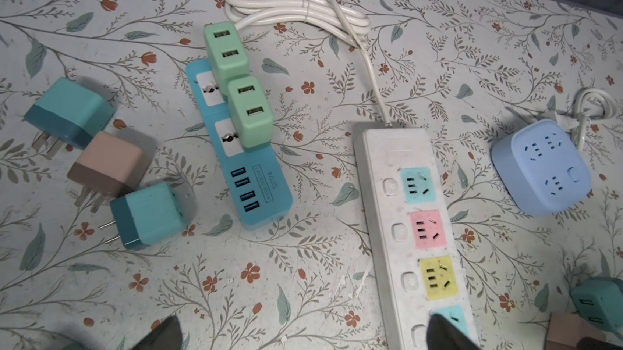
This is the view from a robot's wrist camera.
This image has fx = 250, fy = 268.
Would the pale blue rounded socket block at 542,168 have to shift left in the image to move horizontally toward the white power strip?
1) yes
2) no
1
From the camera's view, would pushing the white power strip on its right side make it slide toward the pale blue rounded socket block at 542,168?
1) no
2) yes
1
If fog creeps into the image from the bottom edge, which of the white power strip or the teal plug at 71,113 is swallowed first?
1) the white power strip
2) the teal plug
1
